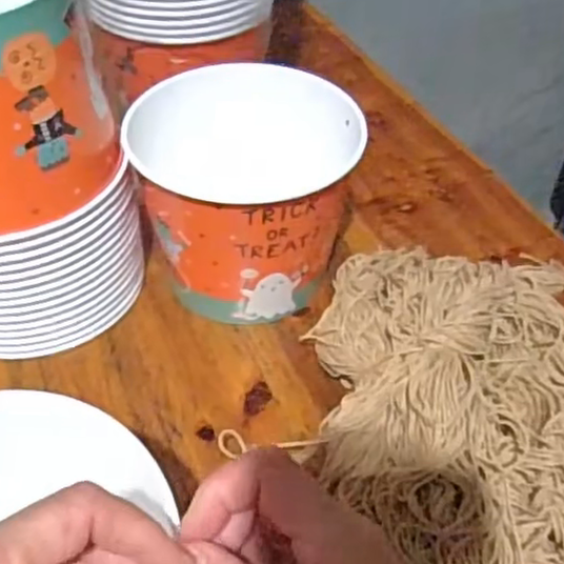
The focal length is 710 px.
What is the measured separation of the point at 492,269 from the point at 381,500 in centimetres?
18.3

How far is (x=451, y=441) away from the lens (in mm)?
405

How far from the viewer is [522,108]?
4.524 feet

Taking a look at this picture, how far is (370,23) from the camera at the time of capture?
1.082 m

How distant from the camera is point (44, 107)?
0.392 metres

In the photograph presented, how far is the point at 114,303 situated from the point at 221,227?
129 millimetres

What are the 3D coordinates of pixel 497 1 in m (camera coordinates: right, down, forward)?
(0.357, -0.468, 1.163)

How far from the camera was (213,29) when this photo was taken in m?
0.568

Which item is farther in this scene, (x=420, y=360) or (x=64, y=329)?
(x=64, y=329)

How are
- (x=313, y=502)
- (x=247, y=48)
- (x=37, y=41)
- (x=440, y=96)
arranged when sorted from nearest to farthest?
(x=313, y=502), (x=37, y=41), (x=247, y=48), (x=440, y=96)

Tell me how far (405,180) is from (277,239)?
23.8 cm

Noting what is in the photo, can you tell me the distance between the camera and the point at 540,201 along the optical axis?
1539 mm

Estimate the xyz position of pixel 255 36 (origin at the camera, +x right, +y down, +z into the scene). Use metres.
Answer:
(-0.023, -0.213, 0.594)

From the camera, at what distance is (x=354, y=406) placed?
17.68 inches

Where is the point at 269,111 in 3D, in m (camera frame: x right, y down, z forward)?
(-0.009, -0.121, 0.491)

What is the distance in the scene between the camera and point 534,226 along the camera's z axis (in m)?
0.607

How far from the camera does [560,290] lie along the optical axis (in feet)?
1.793

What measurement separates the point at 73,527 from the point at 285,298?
30.4cm

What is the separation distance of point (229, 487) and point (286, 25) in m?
0.702

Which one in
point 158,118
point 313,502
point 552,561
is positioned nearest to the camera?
point 313,502

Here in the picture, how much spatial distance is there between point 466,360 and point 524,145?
111.9 cm

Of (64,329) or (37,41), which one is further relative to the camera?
(64,329)

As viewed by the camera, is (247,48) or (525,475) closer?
(525,475)
